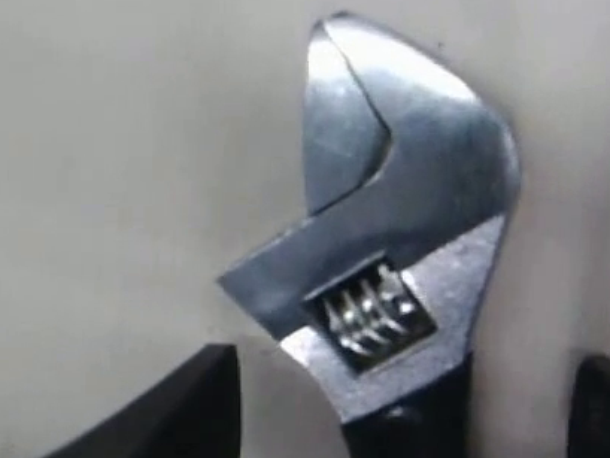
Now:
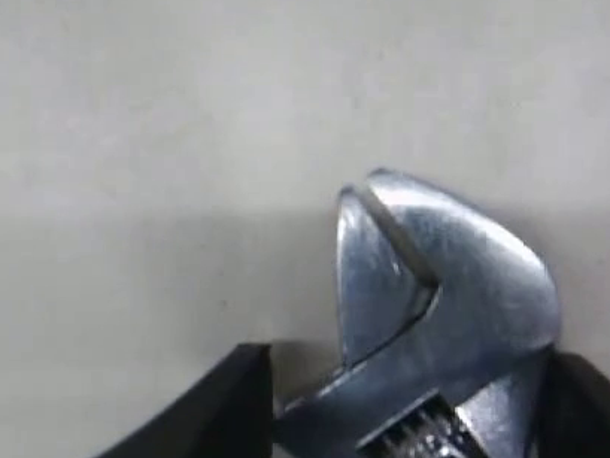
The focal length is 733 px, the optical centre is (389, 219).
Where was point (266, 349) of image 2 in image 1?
on the gripper
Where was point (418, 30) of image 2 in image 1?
out of view
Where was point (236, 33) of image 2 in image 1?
out of view
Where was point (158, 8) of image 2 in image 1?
out of view
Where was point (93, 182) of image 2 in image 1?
out of view
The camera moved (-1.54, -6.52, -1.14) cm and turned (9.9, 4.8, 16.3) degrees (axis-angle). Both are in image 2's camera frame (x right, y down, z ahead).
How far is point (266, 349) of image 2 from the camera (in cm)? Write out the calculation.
Match in image 1: it moves with the camera, so can't triangulate
Depth by eye ≈ 11.5 cm
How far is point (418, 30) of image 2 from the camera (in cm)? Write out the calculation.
Match in image 1: out of view, so can't triangulate
Depth by eye ≈ 12.2 cm
